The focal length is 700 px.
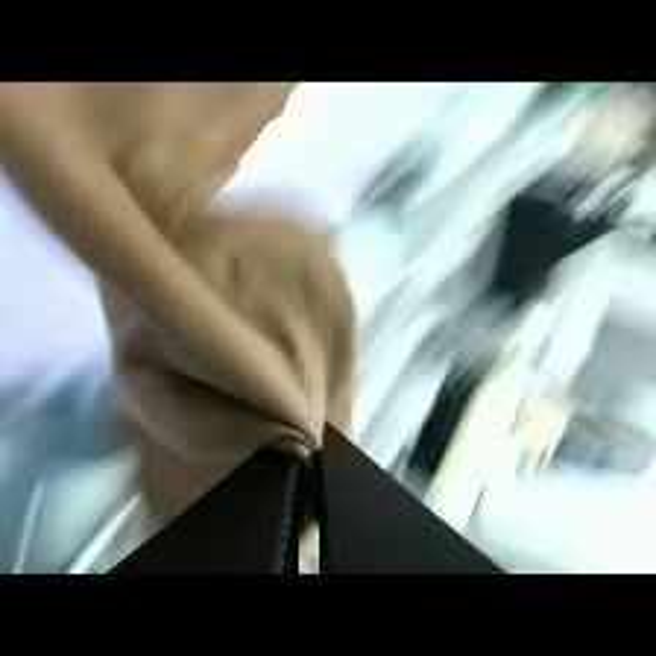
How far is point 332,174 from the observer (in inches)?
18.44

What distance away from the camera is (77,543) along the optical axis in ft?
1.05

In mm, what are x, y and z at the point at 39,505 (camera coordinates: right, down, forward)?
(-112, 70, 295)

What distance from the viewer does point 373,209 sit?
21.49 inches

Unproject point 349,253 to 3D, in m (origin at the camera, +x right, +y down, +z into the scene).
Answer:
(0.033, -0.064, 0.519)

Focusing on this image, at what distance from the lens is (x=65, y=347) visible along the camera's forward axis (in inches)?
11.29

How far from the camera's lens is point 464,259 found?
0.72m

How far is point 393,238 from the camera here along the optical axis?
592 mm

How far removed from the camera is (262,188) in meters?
0.39

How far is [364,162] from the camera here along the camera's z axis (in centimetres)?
51.0

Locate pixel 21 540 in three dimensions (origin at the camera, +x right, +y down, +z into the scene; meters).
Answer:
(-0.117, 0.083, 0.291)

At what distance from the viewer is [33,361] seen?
277 millimetres
